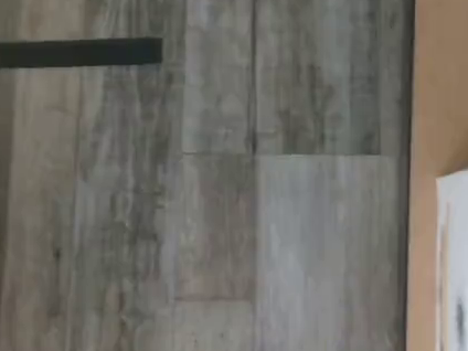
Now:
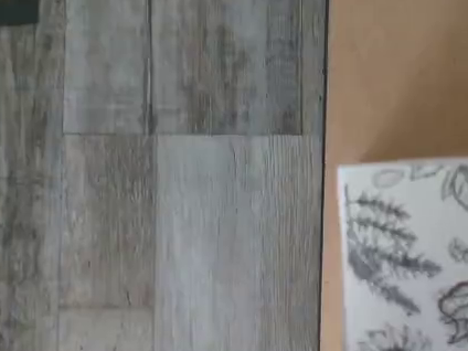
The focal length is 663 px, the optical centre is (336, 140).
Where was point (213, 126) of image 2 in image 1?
[305, 147]
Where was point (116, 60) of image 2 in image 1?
[225, 92]
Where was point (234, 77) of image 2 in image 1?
[322, 107]
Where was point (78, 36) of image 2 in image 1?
[194, 73]
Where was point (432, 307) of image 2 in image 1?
out of view
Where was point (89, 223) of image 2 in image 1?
[202, 227]
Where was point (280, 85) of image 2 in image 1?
[361, 113]
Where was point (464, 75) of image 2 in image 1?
out of view
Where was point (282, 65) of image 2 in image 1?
[362, 97]
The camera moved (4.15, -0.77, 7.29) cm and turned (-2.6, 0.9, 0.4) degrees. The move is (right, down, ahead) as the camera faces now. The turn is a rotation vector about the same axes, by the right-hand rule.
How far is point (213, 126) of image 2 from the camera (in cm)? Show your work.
Same point in image 1: (305, 147)
Lens distortion: small
Without the rotation = (305, 147) rotated by (2.6, -0.9, -0.4) degrees = (294, 117)
Parallax in x = 294 - 213 = 81 px
Pixels from centre = 294 - 336 = -42 px
Depth = (focal length × move right - pixels from centre × move ahead) / parallax = (663 × 4.15 - (-42) × 7.29) / 81 = (2751.45 - (-306.18)) / 81 = 3057.63 / 81 = 37.7 cm
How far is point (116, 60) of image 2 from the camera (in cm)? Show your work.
Same point in image 1: (225, 92)
Lens distortion: small
Without the rotation = (225, 92) rotated by (2.6, -0.9, -0.4) degrees = (213, 62)
Parallax in x = 213 - 116 = 97 px
Pixels from centre = 213 - 336 = -123 px
Depth = (focal length × move right - pixels from centre × move ahead) / parallax = (663 × 4.15 - (-123) × 7.29) / 97 = (2751.45 - (-896.67)) / 97 = 3648.12 / 97 = 37.6 cm
